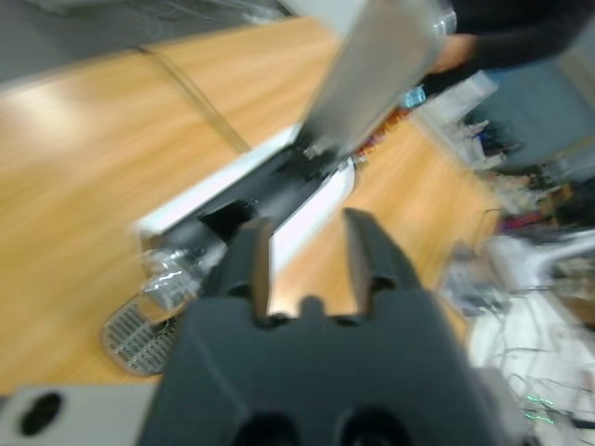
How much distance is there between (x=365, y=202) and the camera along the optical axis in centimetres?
58.5

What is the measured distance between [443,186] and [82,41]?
65.82 inches

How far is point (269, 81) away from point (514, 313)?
77.3 centimetres

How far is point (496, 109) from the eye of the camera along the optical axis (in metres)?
2.320

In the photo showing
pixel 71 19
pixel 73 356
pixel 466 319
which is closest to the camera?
pixel 73 356

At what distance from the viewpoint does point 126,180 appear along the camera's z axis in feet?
1.251

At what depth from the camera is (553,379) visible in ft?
1.989

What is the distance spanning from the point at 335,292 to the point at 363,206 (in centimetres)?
20.8

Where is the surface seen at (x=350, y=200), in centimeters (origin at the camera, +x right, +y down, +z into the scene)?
(9.7, -8.4, 56.7)

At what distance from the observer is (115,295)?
328 millimetres

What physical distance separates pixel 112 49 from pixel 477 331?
6.003 feet

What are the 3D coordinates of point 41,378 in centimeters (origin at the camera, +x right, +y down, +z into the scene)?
(-26.9, 14.1, 27.3)

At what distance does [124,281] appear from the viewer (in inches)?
13.29

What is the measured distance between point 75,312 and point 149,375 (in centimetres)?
10.8

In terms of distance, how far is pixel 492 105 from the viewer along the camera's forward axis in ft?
7.642

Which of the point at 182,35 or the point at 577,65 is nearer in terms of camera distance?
the point at 182,35

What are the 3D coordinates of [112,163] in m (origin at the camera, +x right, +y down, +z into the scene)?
(-0.265, -0.106, 0.380)

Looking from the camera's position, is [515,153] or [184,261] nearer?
[184,261]

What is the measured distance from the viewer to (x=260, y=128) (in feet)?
1.737

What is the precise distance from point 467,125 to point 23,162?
8.225 ft

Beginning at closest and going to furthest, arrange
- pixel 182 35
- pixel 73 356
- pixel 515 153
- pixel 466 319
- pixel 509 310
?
pixel 73 356
pixel 466 319
pixel 509 310
pixel 182 35
pixel 515 153

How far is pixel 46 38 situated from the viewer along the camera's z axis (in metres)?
1.155

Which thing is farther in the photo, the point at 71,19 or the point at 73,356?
the point at 71,19
